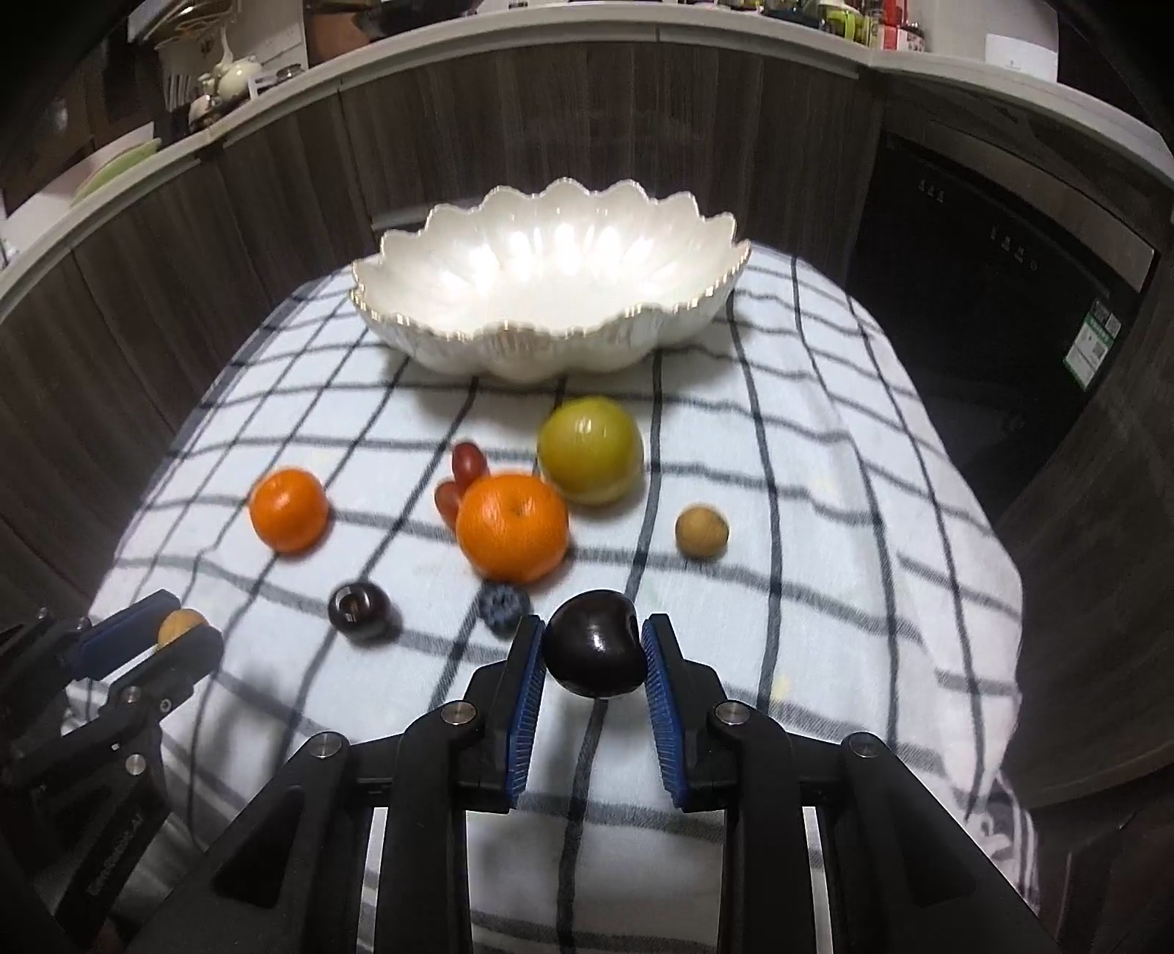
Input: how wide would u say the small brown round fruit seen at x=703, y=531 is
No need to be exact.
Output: 1 in
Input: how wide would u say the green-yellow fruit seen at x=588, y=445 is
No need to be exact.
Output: 2 in
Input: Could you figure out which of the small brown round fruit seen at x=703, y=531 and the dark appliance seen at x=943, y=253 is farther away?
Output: The dark appliance
